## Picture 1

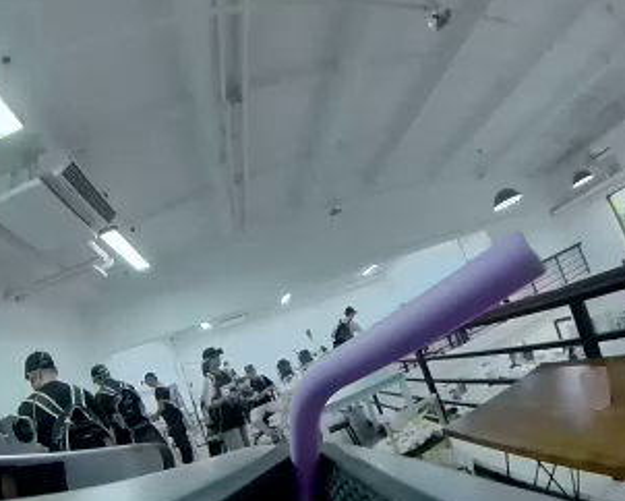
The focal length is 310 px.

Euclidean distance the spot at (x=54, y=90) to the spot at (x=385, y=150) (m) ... 4.79
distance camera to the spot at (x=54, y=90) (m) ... 1.97
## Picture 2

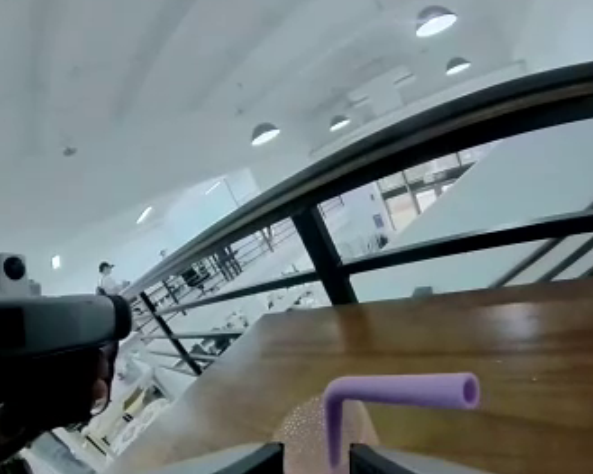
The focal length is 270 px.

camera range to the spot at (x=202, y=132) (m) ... 5.61
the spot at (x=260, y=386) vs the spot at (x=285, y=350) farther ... spot at (x=285, y=350)
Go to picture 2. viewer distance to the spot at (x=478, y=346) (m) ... 0.29
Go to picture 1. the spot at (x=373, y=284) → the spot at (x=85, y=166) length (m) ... 5.37
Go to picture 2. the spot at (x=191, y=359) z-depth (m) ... 1.78
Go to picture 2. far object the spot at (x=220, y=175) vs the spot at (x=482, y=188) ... spot at (x=220, y=175)
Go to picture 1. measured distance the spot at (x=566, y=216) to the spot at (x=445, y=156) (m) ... 4.13
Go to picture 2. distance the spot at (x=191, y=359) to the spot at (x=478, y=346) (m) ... 1.96
